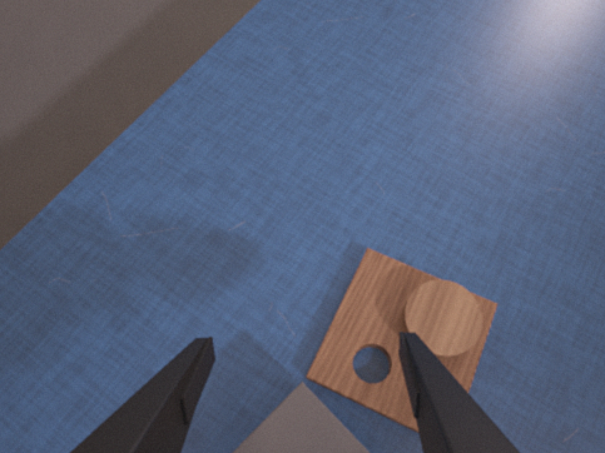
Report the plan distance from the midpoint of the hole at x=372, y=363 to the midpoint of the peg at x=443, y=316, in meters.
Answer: 0.037
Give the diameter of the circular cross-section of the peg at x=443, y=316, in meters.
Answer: 0.035
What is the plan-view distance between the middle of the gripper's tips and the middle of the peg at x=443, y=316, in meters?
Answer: 0.064
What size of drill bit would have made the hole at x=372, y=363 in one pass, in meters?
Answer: 0.018
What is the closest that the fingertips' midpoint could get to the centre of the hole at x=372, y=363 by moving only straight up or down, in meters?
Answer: 0.028
